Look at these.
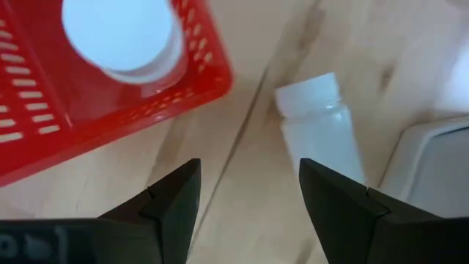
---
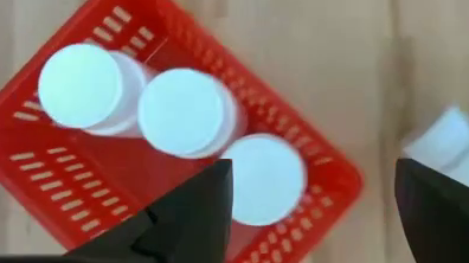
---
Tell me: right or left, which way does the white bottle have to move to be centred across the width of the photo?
Right.
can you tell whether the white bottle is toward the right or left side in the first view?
Right.
